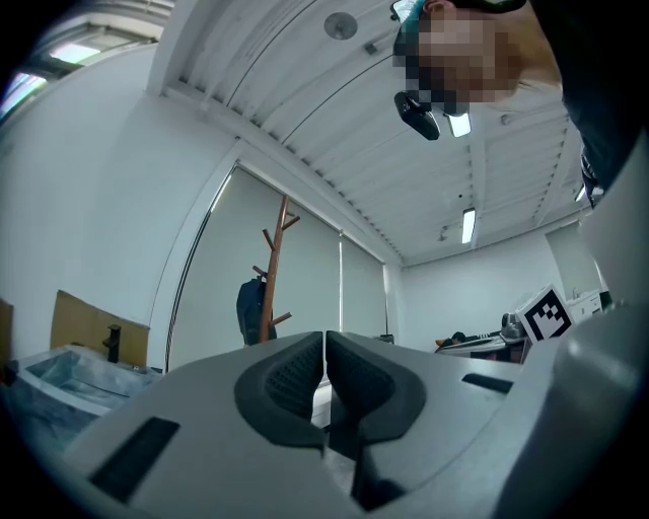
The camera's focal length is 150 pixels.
* **the surface at (339, 246) camera distance (feet):** 8
* **the surface at (281, 167) depth (from camera) (feet):** 5
* **the surface at (327, 169) observed depth (feet):** 6
